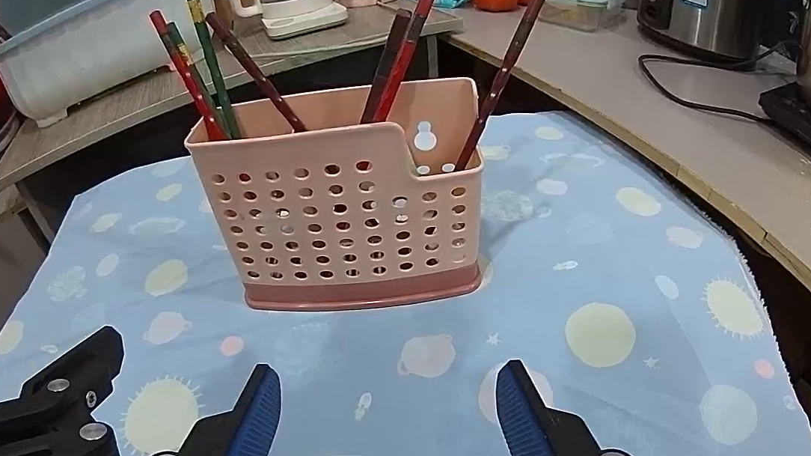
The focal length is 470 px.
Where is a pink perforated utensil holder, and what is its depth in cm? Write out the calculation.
Pixel: (341, 213)
Endpoints: (214, 214), (480, 184)
Size in pixels = sqrt((480 - 214)**2 + (214 - 184)**2) = 268 px
Actual size ~ 18.1 cm
Distance = focal length * actual size / size in pixels = 470 * 18.1 / 268 = 31.7 cm
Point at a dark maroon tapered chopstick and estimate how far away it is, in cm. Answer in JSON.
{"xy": [217, 24], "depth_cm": 26.5}
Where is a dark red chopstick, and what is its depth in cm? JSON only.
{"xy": [536, 1], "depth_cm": 26.7}
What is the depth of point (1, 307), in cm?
68.6
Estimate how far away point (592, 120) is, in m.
0.49
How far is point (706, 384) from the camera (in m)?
0.26
